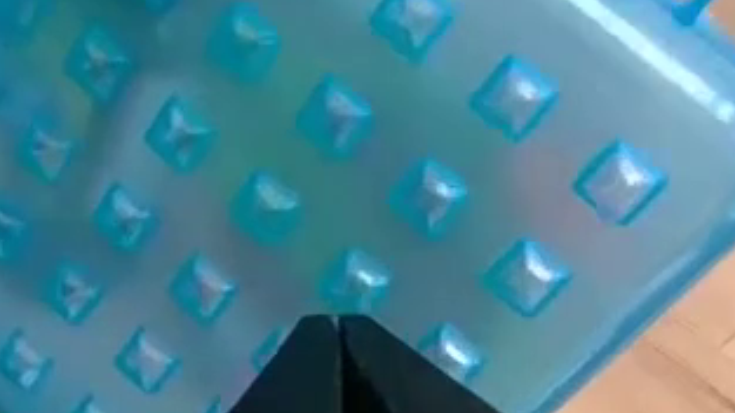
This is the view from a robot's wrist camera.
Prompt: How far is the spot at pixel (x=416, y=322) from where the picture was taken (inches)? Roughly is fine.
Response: 5 in

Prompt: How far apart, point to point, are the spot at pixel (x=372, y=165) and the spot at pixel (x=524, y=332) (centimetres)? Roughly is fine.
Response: 4 cm

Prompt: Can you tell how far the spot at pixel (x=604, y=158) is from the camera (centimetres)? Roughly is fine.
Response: 12 cm

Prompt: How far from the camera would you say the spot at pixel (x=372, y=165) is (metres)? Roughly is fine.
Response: 0.12 m

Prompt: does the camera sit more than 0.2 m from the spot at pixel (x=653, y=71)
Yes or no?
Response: No

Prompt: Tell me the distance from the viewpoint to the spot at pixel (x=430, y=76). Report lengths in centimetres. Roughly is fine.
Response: 12 cm

